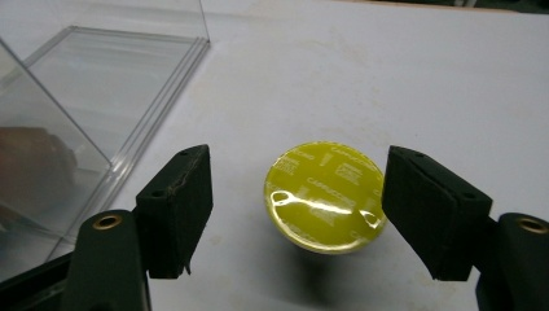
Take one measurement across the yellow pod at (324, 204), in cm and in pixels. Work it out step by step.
True span ≈ 5.1 cm
Edge pixels: (324, 141), (324, 253)
Apparent span = 253 − 141 = 112 px
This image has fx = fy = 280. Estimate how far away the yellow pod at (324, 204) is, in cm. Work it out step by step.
Depth = focal length × true span / apparent span = 280 × 5.1 / 112 = 12.8 cm
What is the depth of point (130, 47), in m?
0.25
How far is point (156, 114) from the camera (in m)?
0.20
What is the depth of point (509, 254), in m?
0.06
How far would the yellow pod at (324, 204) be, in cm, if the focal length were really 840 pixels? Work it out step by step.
Depth = focal length × true span / apparent span = 840 × 5.1 / 112 = 38.2 cm
